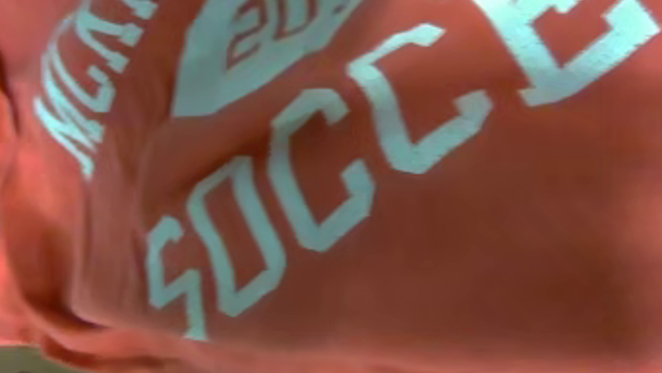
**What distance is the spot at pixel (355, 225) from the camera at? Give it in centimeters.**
17.0 cm

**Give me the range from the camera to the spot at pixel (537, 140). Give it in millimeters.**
148 mm

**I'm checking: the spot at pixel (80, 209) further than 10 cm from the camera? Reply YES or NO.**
YES

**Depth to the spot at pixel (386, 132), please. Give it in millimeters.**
170 mm

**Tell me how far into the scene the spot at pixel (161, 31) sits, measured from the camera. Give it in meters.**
0.227 m

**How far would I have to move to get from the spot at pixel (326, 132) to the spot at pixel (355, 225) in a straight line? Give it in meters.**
0.030 m

